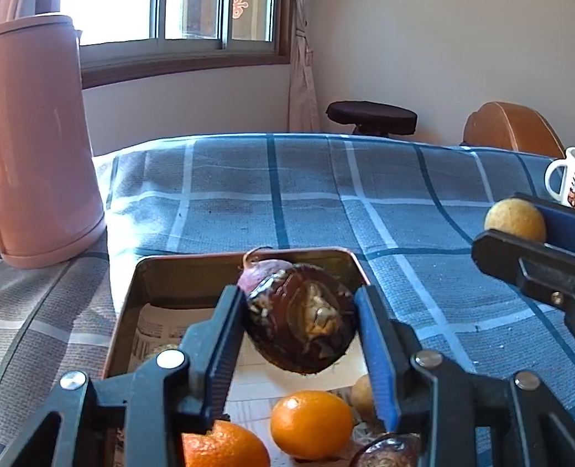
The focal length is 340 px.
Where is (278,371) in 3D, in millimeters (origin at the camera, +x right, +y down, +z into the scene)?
(-6, 85, 197)

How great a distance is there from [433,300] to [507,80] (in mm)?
2489

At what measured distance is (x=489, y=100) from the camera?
202.0 centimetres

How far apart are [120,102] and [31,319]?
112.6 cm

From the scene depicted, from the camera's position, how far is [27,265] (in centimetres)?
25.5

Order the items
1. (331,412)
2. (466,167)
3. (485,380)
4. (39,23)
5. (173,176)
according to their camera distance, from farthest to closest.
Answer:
(466,167) → (173,176) → (39,23) → (331,412) → (485,380)

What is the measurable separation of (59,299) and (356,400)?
0.226 m

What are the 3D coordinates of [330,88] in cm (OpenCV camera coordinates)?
(33.2, -113.6, 246.4)

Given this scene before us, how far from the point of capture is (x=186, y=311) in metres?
0.235

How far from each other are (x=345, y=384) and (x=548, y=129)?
5.101 ft

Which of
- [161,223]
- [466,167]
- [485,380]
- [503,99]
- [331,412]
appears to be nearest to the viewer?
[485,380]

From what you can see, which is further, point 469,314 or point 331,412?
point 469,314

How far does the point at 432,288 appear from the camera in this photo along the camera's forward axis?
10.38 inches

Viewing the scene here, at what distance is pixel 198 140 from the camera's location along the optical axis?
41.9cm

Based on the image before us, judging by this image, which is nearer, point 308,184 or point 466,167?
point 308,184

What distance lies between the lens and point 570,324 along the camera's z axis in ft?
0.251

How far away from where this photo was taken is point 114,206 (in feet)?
1.193

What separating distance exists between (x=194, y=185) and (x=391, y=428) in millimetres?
355

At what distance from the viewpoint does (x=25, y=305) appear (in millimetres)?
214

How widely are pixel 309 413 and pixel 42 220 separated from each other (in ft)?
0.919

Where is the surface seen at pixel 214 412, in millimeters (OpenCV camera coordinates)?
(-18, 44, 74)

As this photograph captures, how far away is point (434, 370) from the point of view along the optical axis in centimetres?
7.3
